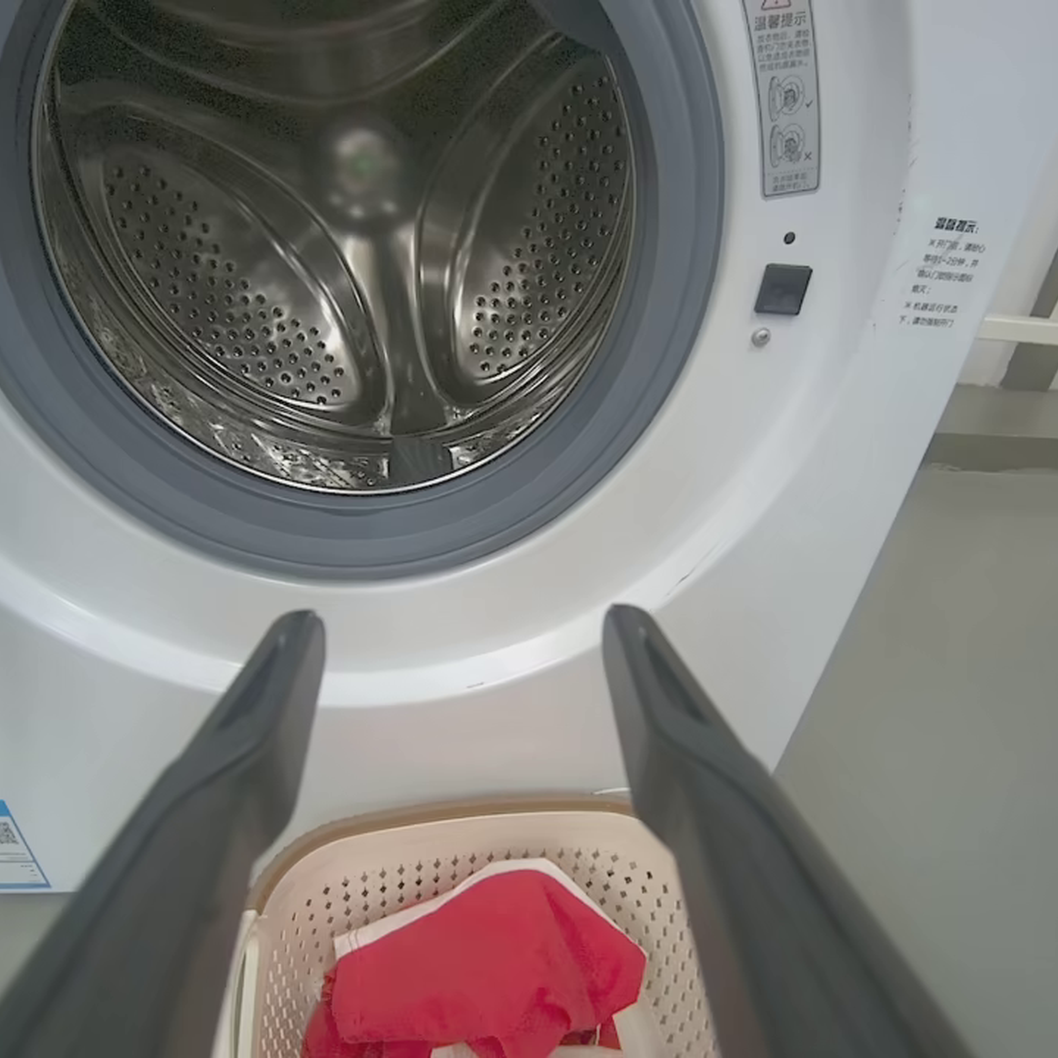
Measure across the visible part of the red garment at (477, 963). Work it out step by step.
Real size ≈ 19.3 cm
Edges: (337, 963), (644, 963)
Size in the image = 644 - 337 = 307 px
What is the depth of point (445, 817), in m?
0.470
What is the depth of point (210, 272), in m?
0.599
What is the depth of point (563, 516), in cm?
39.9
